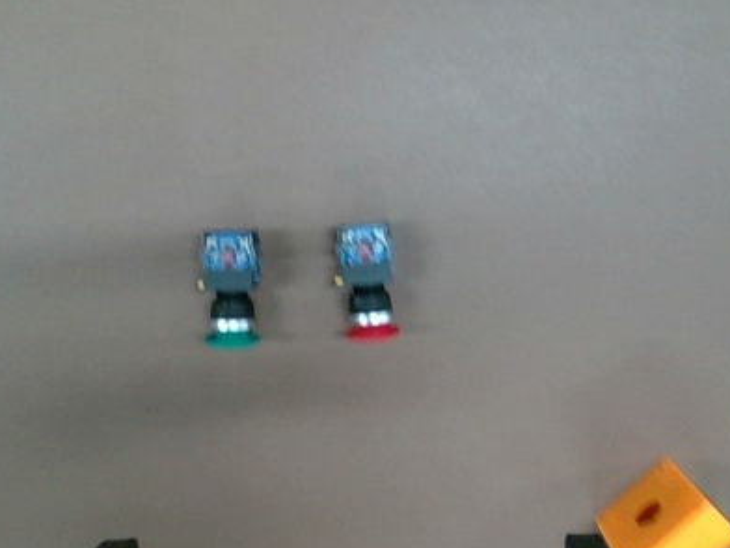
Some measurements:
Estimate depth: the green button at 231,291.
The green button at 231,291 has a depth from the camera of 0.486 meters.

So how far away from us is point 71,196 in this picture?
Along the camera's viewing axis, point 71,196 is 0.502 meters out.

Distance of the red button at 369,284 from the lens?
From the viewpoint of this photo, the red button at 369,284 is 0.480 meters away.

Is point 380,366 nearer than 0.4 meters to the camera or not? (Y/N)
N

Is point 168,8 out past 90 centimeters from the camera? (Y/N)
N

